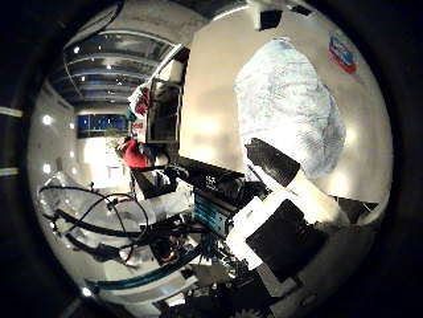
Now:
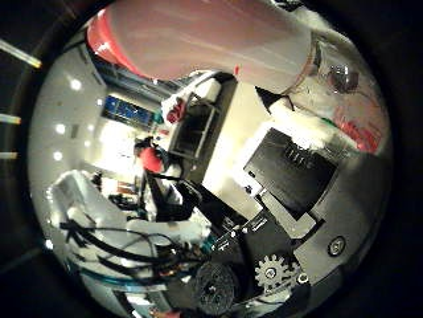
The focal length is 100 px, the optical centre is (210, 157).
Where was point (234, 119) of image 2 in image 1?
[191, 81]
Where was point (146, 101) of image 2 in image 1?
[115, 106]
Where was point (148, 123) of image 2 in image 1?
[125, 128]
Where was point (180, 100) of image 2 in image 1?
[144, 89]
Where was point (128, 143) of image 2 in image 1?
[112, 154]
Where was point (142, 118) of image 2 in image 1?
[117, 124]
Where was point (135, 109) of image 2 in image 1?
[107, 118]
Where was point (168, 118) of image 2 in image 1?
[138, 111]
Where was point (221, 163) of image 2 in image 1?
[189, 126]
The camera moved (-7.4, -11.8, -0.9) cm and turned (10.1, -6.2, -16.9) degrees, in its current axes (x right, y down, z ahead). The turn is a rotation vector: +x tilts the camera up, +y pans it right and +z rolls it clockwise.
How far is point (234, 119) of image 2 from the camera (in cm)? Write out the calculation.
Same point in image 1: (191, 81)
Lens distortion: too large to triangulate
Estimated depth ≈ 53.9 cm
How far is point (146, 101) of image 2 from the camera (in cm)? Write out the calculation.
Same point in image 1: (115, 106)
Lens distortion: too large to triangulate
Estimated depth ≈ 456.8 cm
